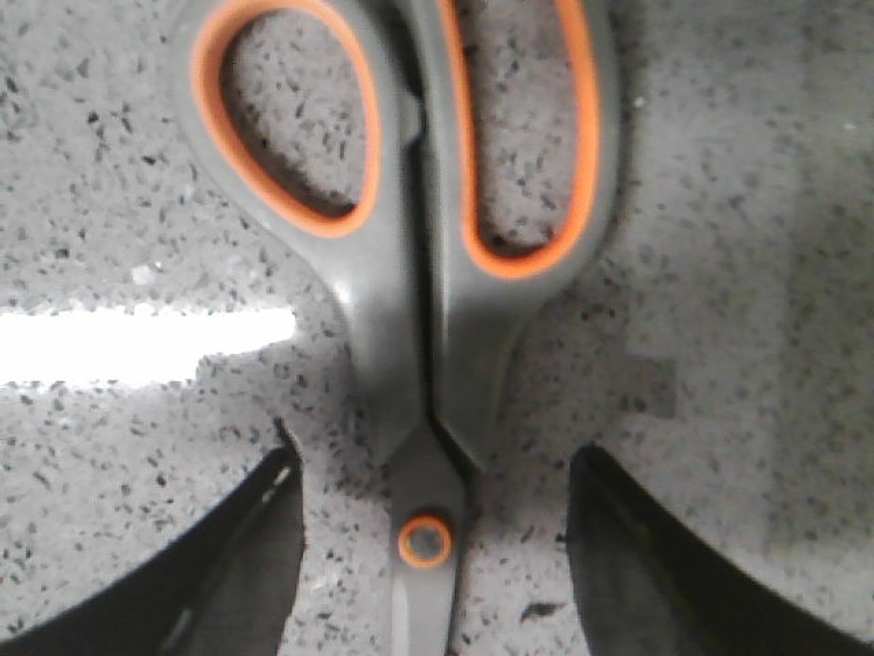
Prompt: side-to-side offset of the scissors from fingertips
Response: 0.2 centimetres left

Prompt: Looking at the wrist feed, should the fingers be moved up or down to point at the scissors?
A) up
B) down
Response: A)

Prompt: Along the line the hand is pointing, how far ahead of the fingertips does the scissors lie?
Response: 1.9 centimetres

